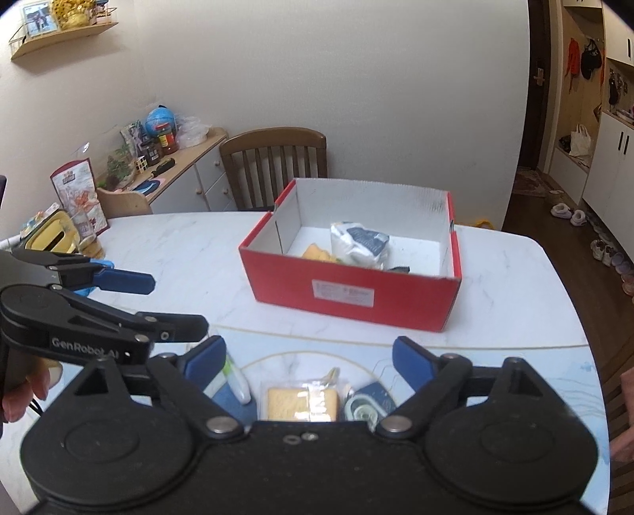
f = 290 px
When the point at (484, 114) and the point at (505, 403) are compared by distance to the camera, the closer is the point at (505, 403).
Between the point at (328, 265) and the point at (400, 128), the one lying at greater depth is the point at (400, 128).
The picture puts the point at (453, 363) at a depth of 8 cm.
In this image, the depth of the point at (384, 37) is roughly 81 cm.
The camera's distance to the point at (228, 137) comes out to 120 cm.
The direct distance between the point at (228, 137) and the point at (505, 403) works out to 137 cm.
